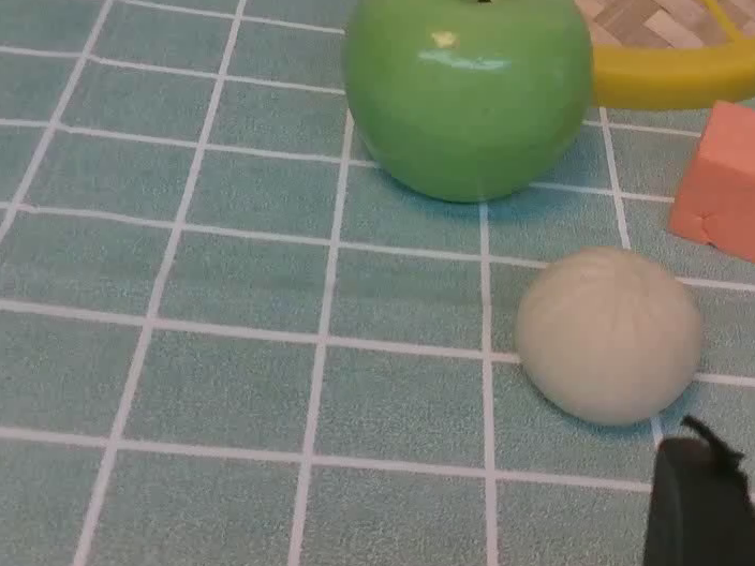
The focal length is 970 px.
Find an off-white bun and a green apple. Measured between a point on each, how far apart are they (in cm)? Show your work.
Off-white bun: pixel (609, 319), depth ≈ 25.0 cm
Green apple: pixel (465, 35), depth ≈ 27.9 cm
Difference across the image ≈ 8.8 cm
Depth difference = 27.9 − 25.0 = 2.9 cm
Distance = √(difference across the image² + depth difference²) = √(8.8² + 2.9²) = 9.3 cm
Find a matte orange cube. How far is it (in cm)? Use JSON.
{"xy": [748, 177], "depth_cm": 30.4}
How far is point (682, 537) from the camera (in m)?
0.088
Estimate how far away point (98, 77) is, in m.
0.342
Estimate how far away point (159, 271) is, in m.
0.285
